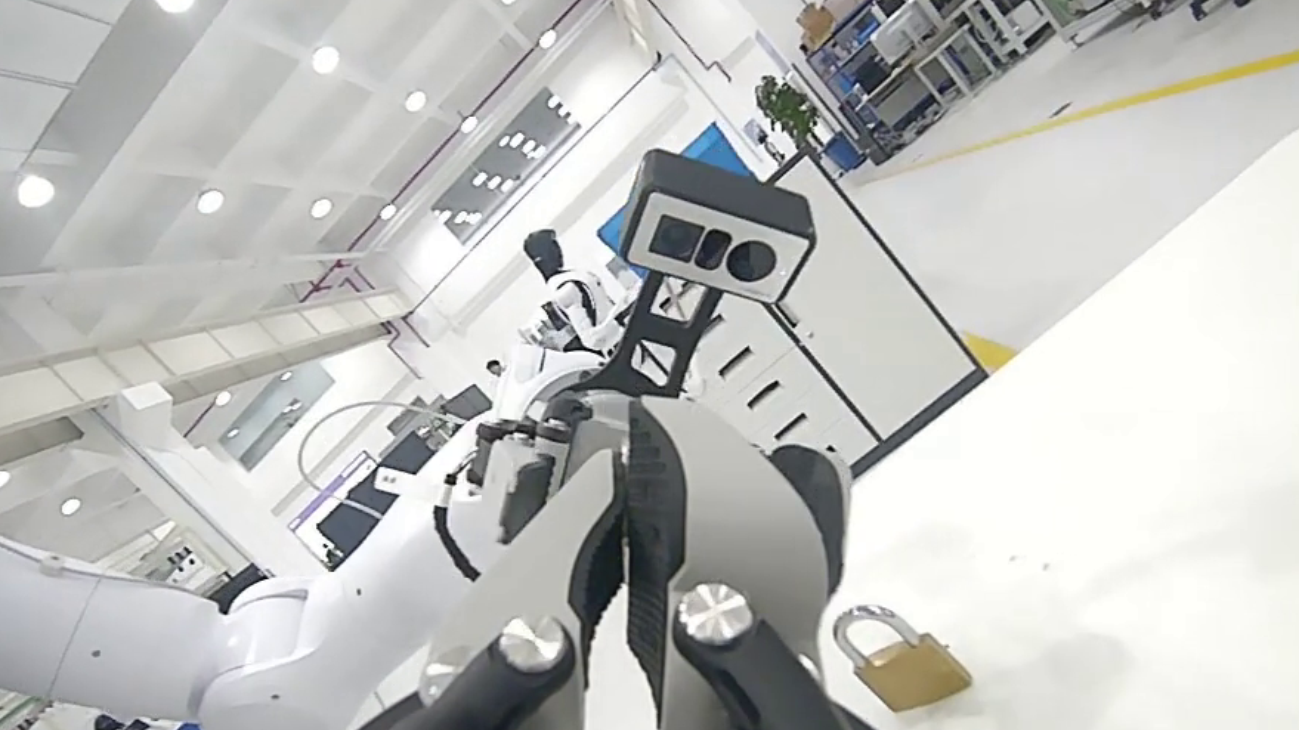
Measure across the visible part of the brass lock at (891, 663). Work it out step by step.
True span ≈ 3.9 cm
Edge pixels: (867, 687), (922, 633)
Span in the image = √((922 - 867)² + (687 - 633)²) = 77 px
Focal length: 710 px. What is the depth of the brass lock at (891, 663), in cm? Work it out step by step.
Distance from the camera = focal length × true span / span in the image = 710 × 3.9 / 77 = 36.0 cm
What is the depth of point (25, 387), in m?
4.565
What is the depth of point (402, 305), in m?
6.347
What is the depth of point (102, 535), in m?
5.587
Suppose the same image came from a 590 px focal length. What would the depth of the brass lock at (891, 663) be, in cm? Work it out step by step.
Distance from the camera = focal length × true span / span in the image = 590 × 3.9 / 77 = 29.9 cm
